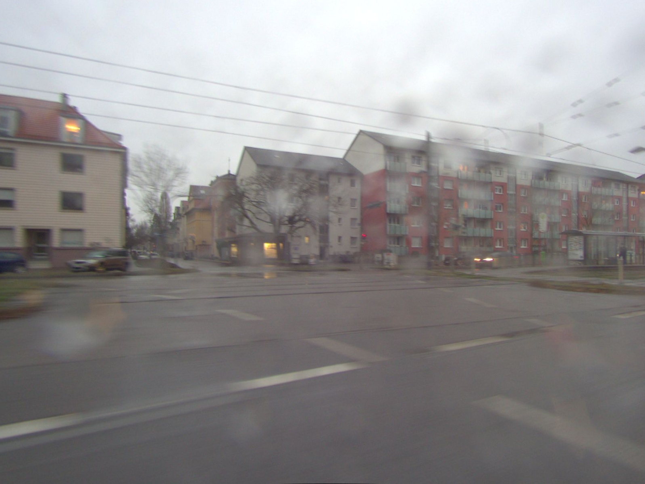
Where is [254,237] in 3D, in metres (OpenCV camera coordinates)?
(-8.31, -0.48, 49.13)

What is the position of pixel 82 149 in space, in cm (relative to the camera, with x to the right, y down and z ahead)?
(-2016, -744, 3394)

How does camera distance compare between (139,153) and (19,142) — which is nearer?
(139,153)

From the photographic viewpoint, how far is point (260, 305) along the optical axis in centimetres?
914

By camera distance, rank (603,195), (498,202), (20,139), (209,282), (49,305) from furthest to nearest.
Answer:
(603,195), (498,202), (20,139), (209,282), (49,305)

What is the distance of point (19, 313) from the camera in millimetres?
7517

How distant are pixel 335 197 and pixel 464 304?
4501 centimetres

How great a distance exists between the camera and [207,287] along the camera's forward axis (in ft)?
41.0

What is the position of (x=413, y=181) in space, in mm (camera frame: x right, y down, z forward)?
(12243, -7812, 53186)

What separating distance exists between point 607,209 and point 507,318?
82628 millimetres

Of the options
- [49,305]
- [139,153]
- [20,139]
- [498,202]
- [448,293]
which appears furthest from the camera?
[498,202]

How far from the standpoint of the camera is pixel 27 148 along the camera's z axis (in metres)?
32.3

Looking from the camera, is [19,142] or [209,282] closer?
[209,282]

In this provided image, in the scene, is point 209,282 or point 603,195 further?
point 603,195

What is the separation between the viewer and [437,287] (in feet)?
42.8

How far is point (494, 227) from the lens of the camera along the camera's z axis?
59734 mm

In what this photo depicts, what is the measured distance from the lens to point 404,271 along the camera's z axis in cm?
2178

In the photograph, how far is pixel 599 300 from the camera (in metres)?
10.5

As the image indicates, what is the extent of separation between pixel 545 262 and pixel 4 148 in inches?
1230

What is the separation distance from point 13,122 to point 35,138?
99.1 ft

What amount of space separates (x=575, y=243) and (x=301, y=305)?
94.9 feet

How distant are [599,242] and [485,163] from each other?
2888cm

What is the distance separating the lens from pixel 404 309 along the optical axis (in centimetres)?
875
